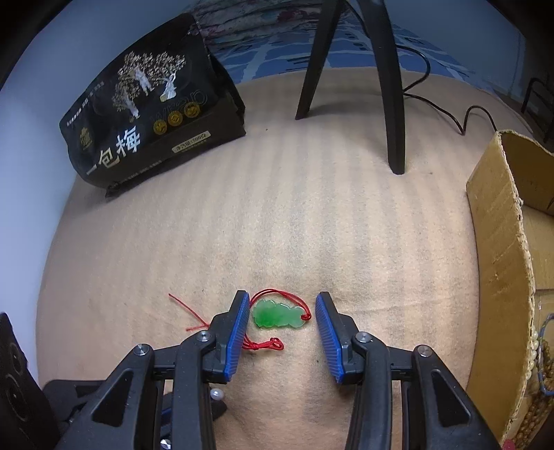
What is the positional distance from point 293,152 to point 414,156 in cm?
10.9

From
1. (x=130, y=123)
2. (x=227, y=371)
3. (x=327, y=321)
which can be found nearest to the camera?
(x=227, y=371)

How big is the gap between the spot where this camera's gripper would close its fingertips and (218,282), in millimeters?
44

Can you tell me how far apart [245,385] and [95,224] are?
0.996 ft

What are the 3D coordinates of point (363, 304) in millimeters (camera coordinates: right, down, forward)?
(48, 36, 111)

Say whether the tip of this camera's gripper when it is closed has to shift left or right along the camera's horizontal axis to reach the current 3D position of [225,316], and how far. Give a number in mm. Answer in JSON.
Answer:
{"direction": "left", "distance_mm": 26}

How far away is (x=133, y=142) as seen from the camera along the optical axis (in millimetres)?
178

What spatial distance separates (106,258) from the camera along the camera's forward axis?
0.620 feet

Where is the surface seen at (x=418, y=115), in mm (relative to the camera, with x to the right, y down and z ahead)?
(151, -135, 164)

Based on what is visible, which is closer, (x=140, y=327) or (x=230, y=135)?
(x=140, y=327)

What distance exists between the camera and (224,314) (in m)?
0.097

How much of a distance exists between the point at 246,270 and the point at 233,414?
98 mm

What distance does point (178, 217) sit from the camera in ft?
0.584

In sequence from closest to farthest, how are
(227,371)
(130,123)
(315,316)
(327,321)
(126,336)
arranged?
(227,371), (327,321), (315,316), (126,336), (130,123)

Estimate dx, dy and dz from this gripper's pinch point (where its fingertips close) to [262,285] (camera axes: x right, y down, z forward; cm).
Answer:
(-1.1, -0.9, 0.2)

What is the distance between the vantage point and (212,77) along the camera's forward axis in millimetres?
147

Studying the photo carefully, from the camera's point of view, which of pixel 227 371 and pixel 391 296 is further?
pixel 391 296

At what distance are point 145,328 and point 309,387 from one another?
0.133 m

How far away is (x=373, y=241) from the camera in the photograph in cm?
12.5

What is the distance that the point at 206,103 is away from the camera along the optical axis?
16.4cm

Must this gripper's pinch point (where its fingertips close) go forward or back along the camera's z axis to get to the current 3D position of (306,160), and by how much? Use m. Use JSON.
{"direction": "forward", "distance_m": 0.039}

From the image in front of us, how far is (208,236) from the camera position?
6.25 inches

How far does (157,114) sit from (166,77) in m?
0.041

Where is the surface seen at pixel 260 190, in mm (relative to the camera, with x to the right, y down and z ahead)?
(-14, -40, 166)

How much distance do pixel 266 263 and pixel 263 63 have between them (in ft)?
1.514

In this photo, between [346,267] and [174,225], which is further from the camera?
[174,225]

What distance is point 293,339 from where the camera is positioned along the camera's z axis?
0.369 feet
